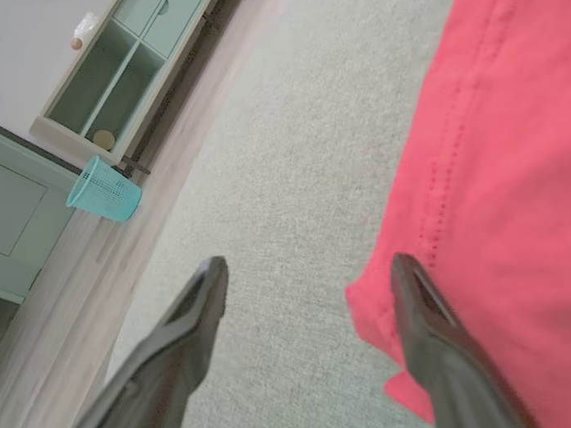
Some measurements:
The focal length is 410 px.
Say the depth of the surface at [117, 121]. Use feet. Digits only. 6.7
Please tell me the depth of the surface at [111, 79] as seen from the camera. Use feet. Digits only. 6.6
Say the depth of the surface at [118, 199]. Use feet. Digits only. 6.1
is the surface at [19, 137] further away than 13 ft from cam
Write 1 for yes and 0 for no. 0
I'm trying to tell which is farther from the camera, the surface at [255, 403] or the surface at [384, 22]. surface at [384, 22]
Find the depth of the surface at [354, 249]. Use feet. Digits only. 0.5
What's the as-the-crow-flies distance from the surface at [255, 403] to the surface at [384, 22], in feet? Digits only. 0.7
